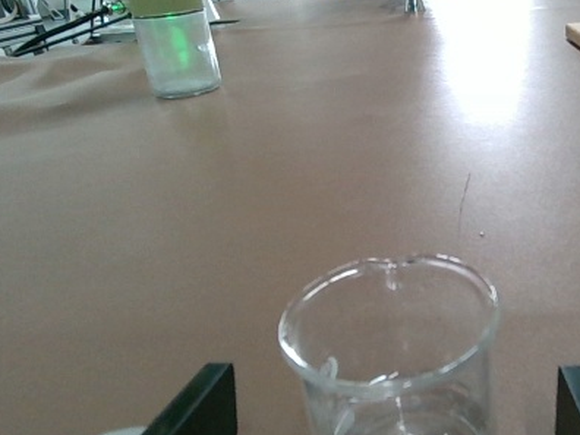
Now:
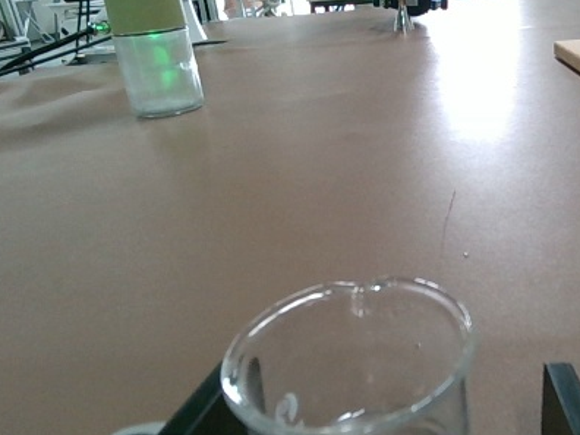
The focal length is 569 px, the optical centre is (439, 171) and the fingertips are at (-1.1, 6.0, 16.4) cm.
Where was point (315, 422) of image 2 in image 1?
[358, 380]
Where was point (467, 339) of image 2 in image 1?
[493, 311]
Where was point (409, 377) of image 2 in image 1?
[438, 344]
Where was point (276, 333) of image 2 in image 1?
[320, 302]
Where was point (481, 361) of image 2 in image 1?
[499, 332]
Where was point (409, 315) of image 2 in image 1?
[438, 289]
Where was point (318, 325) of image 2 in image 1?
[355, 297]
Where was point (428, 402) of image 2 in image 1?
[455, 365]
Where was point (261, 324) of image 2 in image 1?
[309, 294]
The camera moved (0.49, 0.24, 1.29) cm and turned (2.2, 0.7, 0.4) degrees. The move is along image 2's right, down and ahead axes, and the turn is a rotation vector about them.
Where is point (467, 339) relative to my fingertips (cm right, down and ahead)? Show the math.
Same point in image 1: (493, 311)
Lens distortion: small, but the point shifts too little to triangulate reliably
Estimated depth ≈ 18.4 cm
Right of the camera = (x − centre x) × depth / focal length = (467 − 439) × 18.4 / 569 = 0.9 cm
Down from the camera = (y − centre y) × depth / focal length = (339 − 171) × 18.4 / 569 = 5.4 cm
Offset = (right, down, depth) − fingertips = (0.9, 5.4, 18.4) − (-1.1, 6.0, 16.4) = (2.0, -0.6, 2.0) cm
Would closing now pinch that exact spot? no
